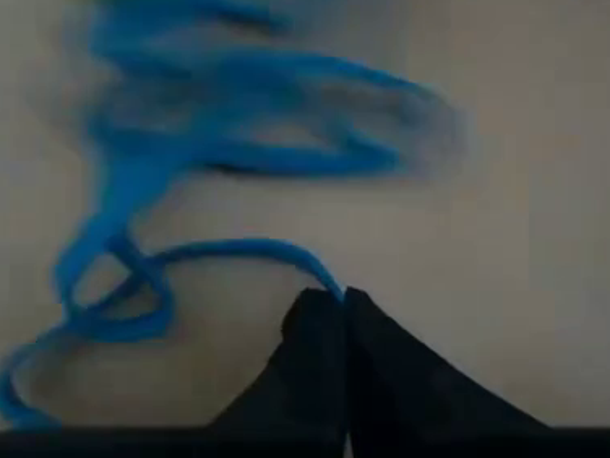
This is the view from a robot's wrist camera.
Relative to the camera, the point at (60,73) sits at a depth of 0.112 m.
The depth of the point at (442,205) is 0.117 m.
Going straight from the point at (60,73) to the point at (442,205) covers 0.088 m.
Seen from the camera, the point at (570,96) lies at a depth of 0.126 m.
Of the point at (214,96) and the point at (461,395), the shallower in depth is the point at (461,395).
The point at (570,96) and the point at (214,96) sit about 0.085 m from each other.
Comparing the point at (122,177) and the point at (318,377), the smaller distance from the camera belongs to the point at (318,377).
